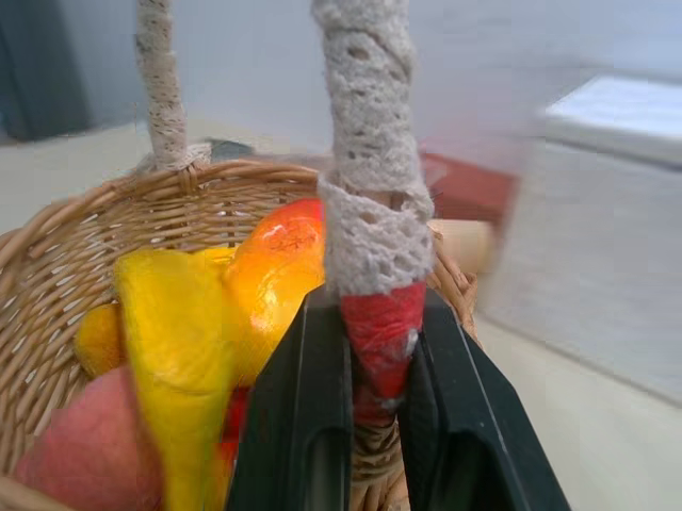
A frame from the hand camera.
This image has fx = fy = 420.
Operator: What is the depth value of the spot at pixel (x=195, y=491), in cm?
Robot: about 14.2cm
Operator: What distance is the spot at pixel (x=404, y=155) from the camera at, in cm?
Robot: about 6.2cm
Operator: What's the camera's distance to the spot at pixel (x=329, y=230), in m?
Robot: about 0.065m
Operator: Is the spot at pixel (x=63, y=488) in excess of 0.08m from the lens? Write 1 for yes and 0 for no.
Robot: 1
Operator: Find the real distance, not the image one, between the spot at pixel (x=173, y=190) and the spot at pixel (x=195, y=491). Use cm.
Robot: about 16.7cm
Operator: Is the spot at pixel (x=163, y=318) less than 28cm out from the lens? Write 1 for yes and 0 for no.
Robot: 1
